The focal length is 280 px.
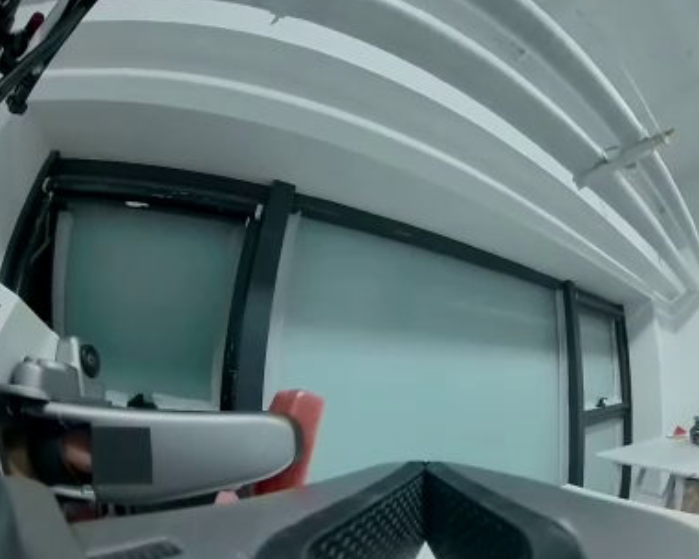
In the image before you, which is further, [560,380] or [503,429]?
[560,380]

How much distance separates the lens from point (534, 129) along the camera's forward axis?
78.9 centimetres

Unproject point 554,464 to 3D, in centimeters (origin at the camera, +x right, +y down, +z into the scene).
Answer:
(114.1, 105.0, 107.4)

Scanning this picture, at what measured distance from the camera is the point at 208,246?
3.159ft

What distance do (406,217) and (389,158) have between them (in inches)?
11.77

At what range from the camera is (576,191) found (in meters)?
1.030

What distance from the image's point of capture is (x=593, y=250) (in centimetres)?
117.4

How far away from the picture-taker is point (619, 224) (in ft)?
3.791

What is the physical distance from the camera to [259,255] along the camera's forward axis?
889 mm

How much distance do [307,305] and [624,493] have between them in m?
2.830

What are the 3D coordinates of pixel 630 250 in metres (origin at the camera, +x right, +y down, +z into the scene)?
(1.793, -0.287, 1.262)

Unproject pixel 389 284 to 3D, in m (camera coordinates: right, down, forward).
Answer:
(0.159, 0.020, 1.109)

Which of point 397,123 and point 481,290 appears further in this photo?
point 481,290

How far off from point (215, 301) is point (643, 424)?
9.350ft

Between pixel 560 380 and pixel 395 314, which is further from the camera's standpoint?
pixel 560 380

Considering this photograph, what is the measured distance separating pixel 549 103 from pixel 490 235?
572 millimetres

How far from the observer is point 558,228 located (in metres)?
1.082

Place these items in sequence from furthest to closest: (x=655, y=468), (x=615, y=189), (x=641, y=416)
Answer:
(x=641, y=416) → (x=615, y=189) → (x=655, y=468)

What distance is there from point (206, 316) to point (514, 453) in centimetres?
146.6

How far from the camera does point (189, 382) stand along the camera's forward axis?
820 millimetres

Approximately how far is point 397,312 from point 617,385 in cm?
205.3

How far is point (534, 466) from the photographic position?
103.6 centimetres

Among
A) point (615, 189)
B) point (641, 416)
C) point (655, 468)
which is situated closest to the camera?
point (655, 468)
